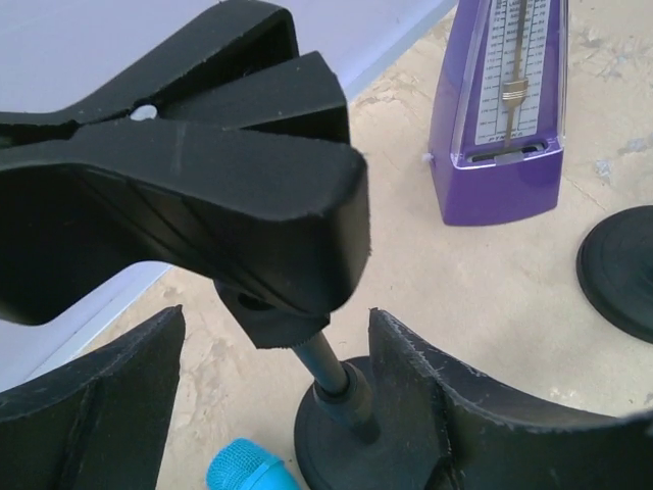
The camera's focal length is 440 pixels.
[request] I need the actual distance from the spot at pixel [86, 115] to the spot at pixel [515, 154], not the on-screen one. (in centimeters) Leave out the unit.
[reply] 32.5
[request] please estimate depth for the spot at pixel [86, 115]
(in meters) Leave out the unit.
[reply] 0.060
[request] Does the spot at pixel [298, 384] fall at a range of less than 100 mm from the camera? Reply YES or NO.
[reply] NO
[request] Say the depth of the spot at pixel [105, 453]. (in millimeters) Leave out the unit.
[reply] 85
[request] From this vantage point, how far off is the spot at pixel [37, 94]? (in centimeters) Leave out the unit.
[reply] 29.1
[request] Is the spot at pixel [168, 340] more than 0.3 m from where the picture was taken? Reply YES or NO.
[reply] NO
